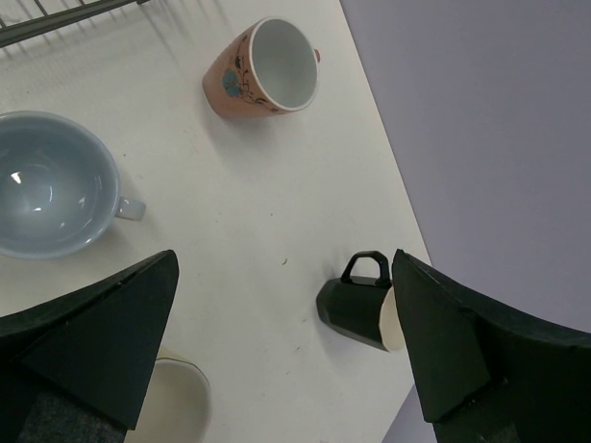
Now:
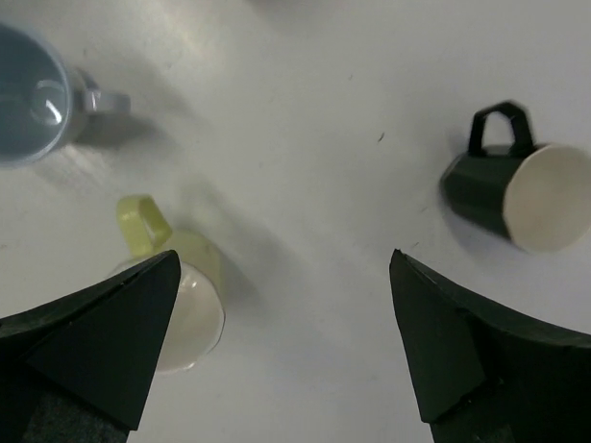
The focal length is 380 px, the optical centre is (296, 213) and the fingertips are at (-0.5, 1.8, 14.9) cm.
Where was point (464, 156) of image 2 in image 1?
[338, 283]
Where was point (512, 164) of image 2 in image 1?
[382, 291]
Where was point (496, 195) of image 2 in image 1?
[375, 309]
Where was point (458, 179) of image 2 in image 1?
[341, 296]
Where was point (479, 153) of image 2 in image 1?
[350, 282]
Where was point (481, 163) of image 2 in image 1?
[357, 289]
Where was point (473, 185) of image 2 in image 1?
[356, 301]
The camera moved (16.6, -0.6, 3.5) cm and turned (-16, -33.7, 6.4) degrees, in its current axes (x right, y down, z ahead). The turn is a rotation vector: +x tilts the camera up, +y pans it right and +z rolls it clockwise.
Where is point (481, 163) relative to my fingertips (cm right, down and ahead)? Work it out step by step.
Same point in image 1: (357, 289)
Lens distortion: small
Corrected for the turn = (357, 289) rotated by (16, 33.7, -6.4) degrees = (650, 161)
Disparity in x = 650 - 481 = 169 px
Pixels from centre = 650 - 296 = 354 px
Depth = (focal length × move right - pixels from centre × move ahead) / disparity = (380 × 16.6 - 354 × 3.5) / 169 = (6308 - 1239) / 169 = 5069 / 169 = 30.0 cm
Right of the camera ≈ 14.8 cm
Down from the camera ≈ -4.0 cm
From the fingertips = (right, down, depth) - fingertips = (14.8, -4.0, 30.0) - (-0.5, 1.8, 14.9) = (15.3, -5.8, 15.1) cm
Between the fingers? no
